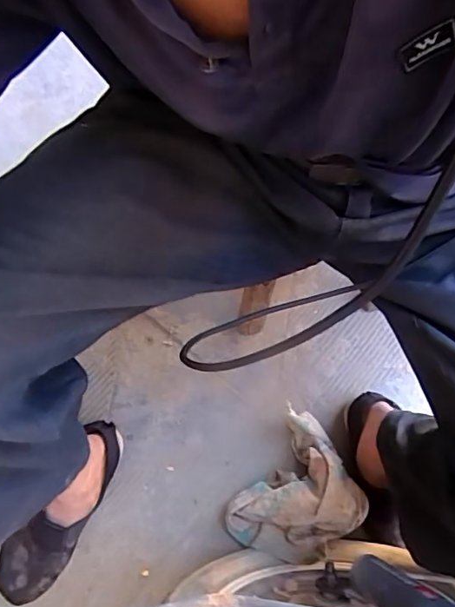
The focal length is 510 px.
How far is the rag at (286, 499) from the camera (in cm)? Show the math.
Edges: (317, 419), (240, 544)
True size: about 20.2 cm
Size in pixels = sqrt((317 - 240)^2 + (544 - 419)^2) = 147 px
Depth = focal length * true size / size in pixels = 510 * 20.2 / 147 = 70.1 cm
